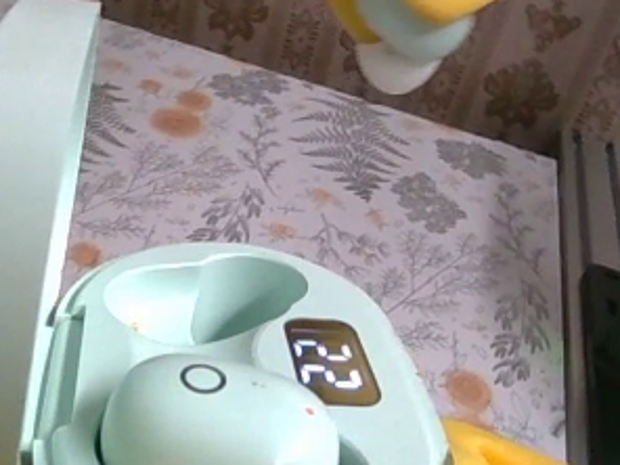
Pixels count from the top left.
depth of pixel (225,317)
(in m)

It's about 0.11m away.

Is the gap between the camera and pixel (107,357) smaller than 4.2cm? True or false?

false

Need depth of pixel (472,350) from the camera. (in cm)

Estimated at 52cm.

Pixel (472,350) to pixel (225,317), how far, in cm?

Straight line: 43cm.

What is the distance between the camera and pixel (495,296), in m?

About 0.56m from the camera.

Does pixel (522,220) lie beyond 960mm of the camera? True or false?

false

